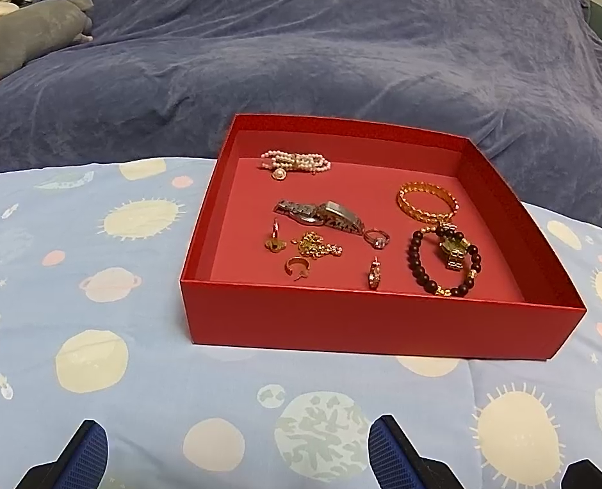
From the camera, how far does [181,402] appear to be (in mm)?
185

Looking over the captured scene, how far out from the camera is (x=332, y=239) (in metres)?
0.306

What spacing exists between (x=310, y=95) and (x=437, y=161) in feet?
1.405

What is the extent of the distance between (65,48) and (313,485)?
122.8 cm

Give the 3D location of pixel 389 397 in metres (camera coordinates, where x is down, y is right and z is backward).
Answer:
(0.081, 0.050, -0.201)

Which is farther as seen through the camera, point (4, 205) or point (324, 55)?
point (324, 55)

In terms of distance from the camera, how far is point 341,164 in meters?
0.404

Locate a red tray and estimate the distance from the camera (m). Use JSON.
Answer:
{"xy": [373, 321], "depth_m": 0.204}

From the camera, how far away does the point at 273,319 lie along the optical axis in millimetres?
203

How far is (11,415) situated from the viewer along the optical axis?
16.1 centimetres

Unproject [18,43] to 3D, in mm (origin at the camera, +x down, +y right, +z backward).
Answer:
(-602, -716, -780)

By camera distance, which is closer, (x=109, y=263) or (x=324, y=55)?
(x=109, y=263)

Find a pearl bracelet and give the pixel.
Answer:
[296,162]

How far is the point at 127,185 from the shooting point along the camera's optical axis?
35.1cm

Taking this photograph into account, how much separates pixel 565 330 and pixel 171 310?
0.253m

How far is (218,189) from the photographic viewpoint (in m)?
0.288

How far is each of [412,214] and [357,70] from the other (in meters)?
0.550

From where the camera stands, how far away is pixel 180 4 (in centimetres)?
101.1

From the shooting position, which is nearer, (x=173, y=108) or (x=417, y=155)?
(x=417, y=155)
